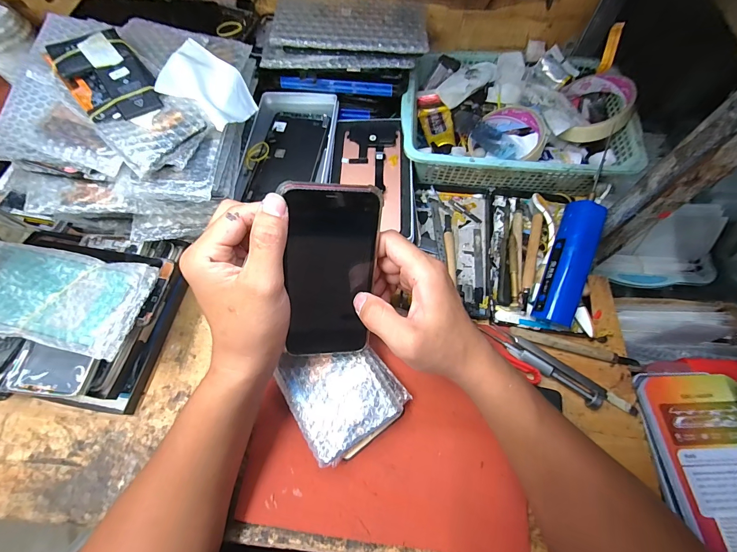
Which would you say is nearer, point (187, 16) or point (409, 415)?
point (409, 415)

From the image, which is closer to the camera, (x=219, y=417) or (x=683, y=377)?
(x=219, y=417)

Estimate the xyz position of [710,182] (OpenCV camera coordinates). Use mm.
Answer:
(268, -74, 255)

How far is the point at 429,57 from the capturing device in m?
0.439

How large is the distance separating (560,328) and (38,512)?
52.6 cm

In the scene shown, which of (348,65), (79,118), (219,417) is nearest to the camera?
(219,417)

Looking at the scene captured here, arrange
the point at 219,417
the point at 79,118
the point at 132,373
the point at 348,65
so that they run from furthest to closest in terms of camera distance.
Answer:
the point at 348,65
the point at 132,373
the point at 79,118
the point at 219,417

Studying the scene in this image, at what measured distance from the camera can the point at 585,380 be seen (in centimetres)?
32.8

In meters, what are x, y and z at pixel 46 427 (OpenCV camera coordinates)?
(-0.320, 0.150, 0.323)

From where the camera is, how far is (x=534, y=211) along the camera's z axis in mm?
401

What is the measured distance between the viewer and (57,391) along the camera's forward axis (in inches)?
11.66

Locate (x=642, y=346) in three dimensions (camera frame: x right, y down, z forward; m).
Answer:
(0.354, 0.092, 0.423)

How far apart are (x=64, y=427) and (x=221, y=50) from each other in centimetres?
41.3

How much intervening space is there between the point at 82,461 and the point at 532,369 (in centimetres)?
44.5

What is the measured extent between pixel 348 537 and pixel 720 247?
2.077 ft

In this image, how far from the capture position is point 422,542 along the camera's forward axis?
10.92 inches

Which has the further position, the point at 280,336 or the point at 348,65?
the point at 348,65

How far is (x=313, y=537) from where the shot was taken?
0.284 meters

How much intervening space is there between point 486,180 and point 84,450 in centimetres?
51.5

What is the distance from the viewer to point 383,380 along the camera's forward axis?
305 millimetres

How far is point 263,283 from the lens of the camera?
0.684ft

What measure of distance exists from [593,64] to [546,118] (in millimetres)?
116

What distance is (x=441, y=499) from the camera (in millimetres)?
288
